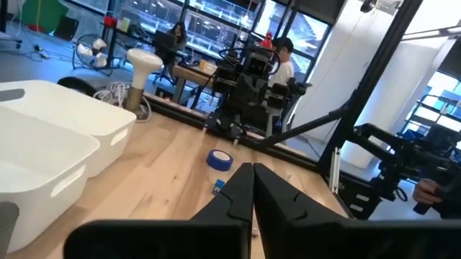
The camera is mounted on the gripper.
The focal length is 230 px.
To bring the grey bin near (x=13, y=211) to the horizontal middle of the image, push it to the right.
With respect to the blue tape roll, the fingertips show up on the right side of the frame.
Pushing the grey bin near (x=13, y=211) to the blue tape roll moves it, in depth from the camera, farther
best vertical move in the frame to get closer to the grey bin near (x=13, y=211): down
